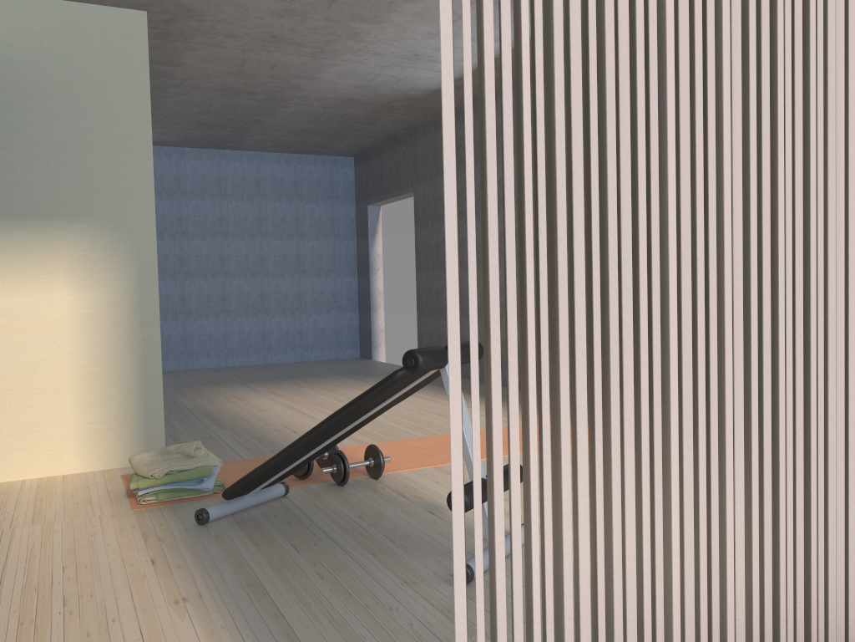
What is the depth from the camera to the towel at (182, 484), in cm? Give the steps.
Edges: (137, 492), (216, 476)
Real span parallel to the image plane ≈ 38.9 cm
Span in pixels = √((216 - 137)² + (492 - 476)²) = 81 px
Focal length ≈ 740 px
Distance = focal length × real span / span in pixels = 740 × 38.9 / 81 = 355.4 cm
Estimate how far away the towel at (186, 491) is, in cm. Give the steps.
Edges: (137, 500), (224, 483)
Real span parallel to the image plane ≈ 42.7 cm
Span in pixels = √((224 - 137)² + (500 - 483)²) = 89 px
Distance = focal length × real span / span in pixels = 740 × 42.7 / 89 = 355.0 cm
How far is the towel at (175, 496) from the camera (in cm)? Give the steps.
Edges: (137, 499), (222, 487)
Real span parallel to the image plane ≈ 41.3 cm
Span in pixels = √((222 - 137)² + (499 - 487)²) = 86 px
Distance = focal length × real span / span in pixels = 740 × 41.3 / 86 = 355.4 cm
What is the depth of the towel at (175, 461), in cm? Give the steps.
Edges: (133, 471), (214, 455)
Real span parallel to the image plane ≈ 40.1 cm
Span in pixels = √((214 - 133)² + (471 - 455)²) = 83 px
Distance = focal length × real span / span in pixels = 740 × 40.1 / 83 = 357.5 cm
